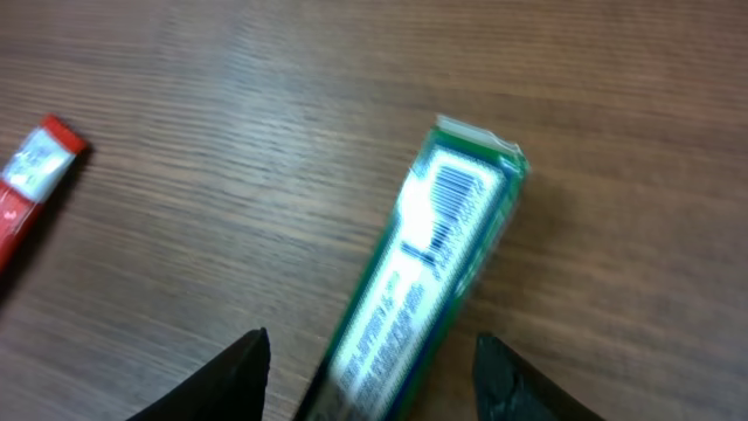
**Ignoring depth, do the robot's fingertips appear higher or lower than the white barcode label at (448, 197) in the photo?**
The robot's fingertips are lower in the photo.

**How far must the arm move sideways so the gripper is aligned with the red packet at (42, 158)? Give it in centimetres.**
Estimate: 14.3 cm left.

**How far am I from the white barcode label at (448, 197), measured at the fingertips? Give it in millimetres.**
Roughly 43 mm.

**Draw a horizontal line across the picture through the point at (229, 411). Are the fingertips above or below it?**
The fingertips appear above the point at (229, 411) in the picture.

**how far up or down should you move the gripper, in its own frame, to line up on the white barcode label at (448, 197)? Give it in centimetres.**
Shift 3.8 cm up.

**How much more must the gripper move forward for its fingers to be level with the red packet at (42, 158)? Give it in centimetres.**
8.5 cm or so.

